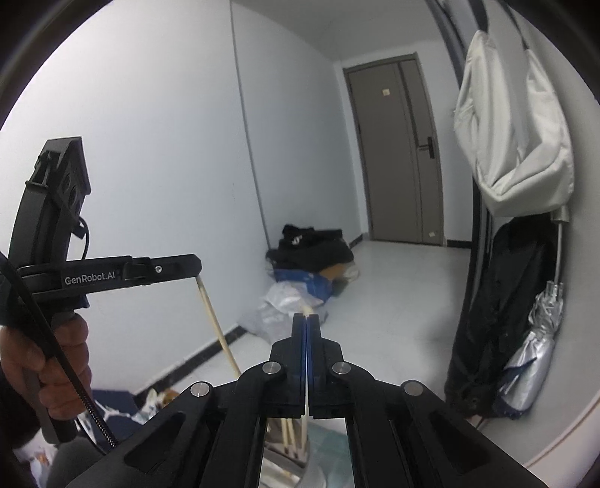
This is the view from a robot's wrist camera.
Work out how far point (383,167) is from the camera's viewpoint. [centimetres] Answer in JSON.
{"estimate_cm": 218.9}
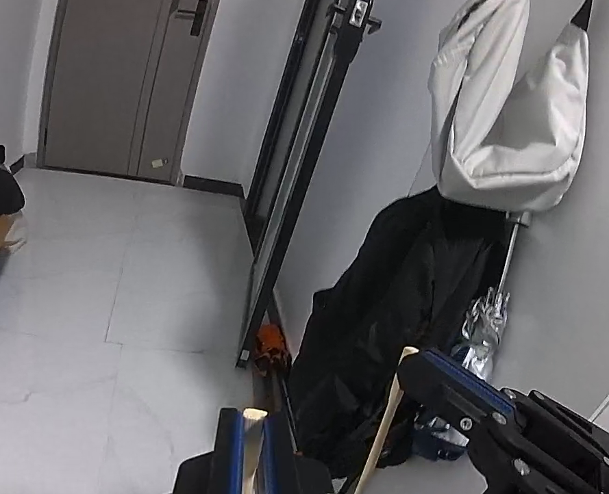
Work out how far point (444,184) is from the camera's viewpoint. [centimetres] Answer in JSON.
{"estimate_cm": 43.3}
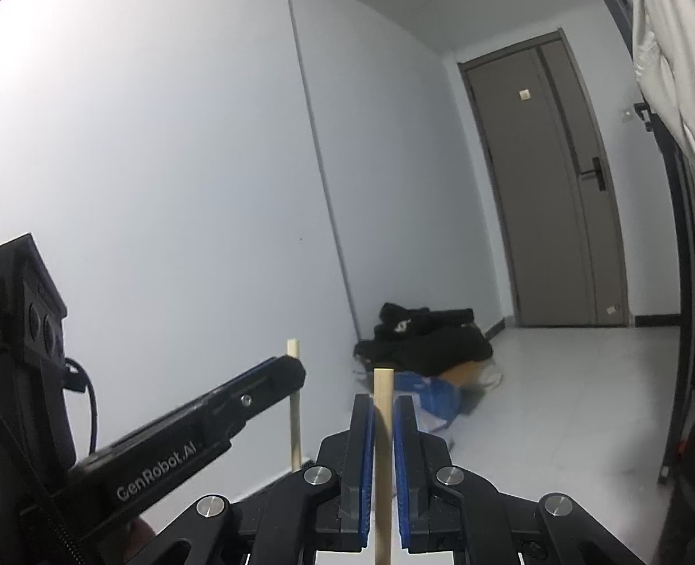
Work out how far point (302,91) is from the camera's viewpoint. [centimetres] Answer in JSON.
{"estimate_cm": 131.0}
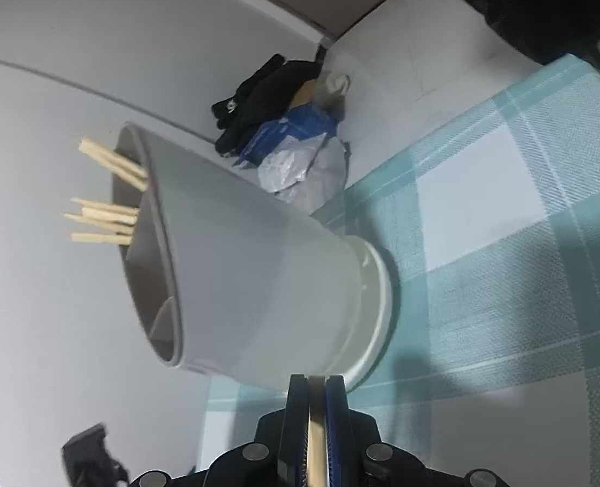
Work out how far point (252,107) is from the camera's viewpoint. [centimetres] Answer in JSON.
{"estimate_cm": 118.4}
